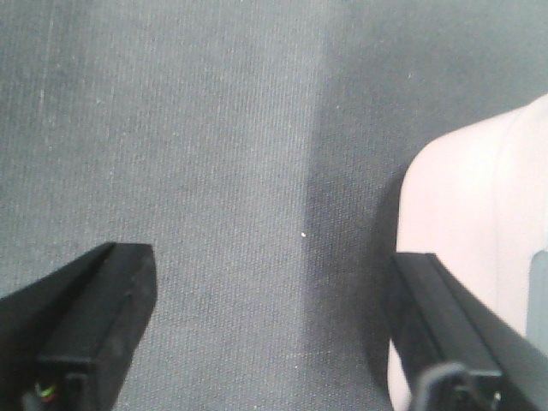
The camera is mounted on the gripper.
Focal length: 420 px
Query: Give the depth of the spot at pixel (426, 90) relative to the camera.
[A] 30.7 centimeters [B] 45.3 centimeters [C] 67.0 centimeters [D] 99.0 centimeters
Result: [A] 30.7 centimeters
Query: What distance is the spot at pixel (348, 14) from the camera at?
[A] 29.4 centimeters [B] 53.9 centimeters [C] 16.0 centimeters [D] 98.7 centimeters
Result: [A] 29.4 centimeters
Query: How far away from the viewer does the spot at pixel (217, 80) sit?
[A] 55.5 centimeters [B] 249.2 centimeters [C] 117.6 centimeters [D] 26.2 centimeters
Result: [D] 26.2 centimeters
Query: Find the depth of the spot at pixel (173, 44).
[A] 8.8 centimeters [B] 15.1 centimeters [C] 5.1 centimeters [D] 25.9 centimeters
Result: [D] 25.9 centimeters
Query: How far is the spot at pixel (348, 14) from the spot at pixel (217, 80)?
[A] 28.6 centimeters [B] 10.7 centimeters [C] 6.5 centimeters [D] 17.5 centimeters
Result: [B] 10.7 centimeters
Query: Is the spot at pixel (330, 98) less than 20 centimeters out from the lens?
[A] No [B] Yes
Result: [A] No
